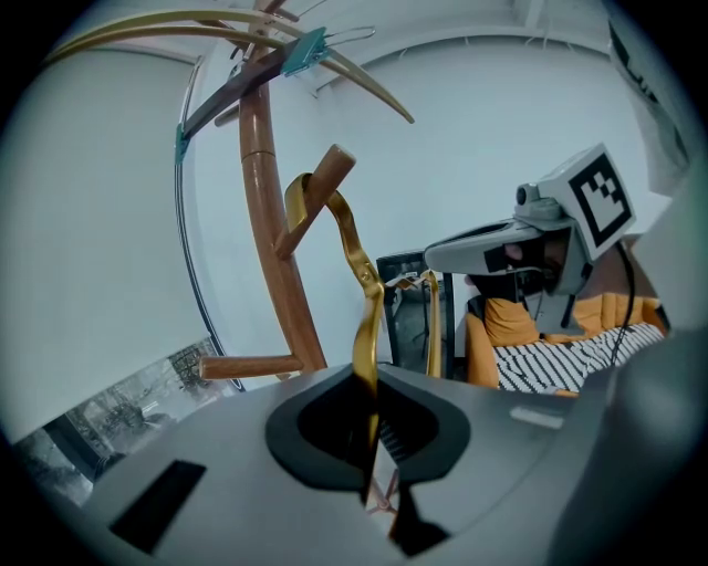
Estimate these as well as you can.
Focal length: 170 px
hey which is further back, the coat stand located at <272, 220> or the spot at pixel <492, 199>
The spot at pixel <492, 199>.
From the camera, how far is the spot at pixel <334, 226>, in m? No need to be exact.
1.20 m.
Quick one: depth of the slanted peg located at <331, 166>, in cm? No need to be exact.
10 cm.
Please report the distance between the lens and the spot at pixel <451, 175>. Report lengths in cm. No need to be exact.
95 cm.
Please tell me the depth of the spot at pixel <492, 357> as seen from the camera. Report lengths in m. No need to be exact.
0.63 m.
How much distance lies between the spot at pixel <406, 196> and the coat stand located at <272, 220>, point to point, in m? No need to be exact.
1.23 m.
